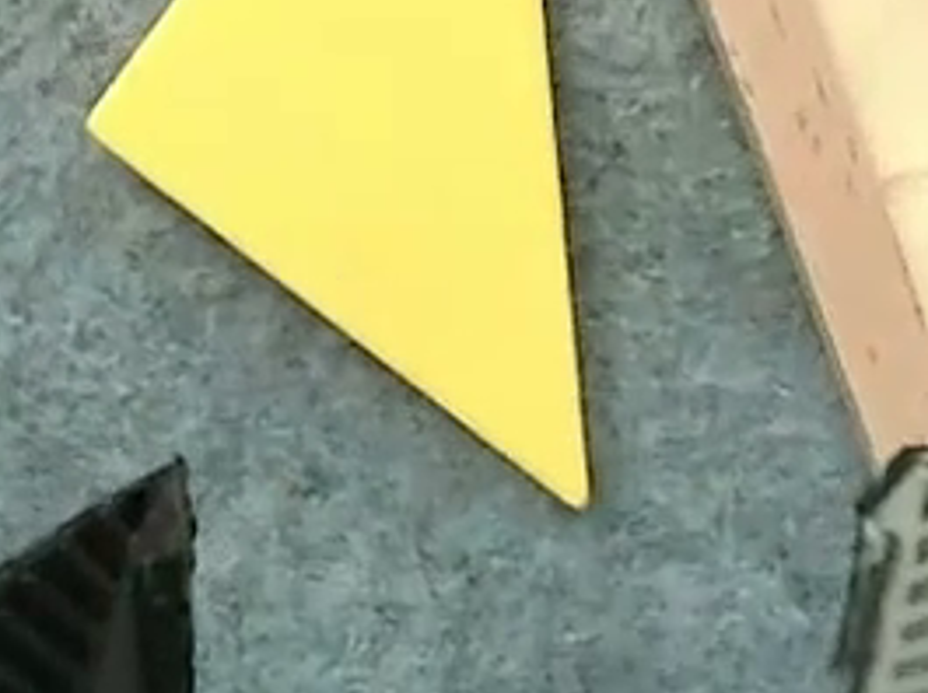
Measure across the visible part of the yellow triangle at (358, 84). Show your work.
Real span ~ 4.8 cm
Endpoints: (95, 110), (548, 66)
Span in pixels = sqrt((548 - 95)**2 + (110 - 66)**2) = 455 px
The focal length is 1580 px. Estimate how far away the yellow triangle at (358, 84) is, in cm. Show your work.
Depth = focal length * real span / span in pixels = 1580 * 4.8 / 455 = 16.7 cm
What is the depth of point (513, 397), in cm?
16.8
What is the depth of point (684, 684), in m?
0.182
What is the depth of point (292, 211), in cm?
16.8
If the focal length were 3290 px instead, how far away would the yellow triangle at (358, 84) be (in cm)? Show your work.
Depth = focal length * real span / span in pixels = 3290 * 4.8 / 455 = 34.7 cm
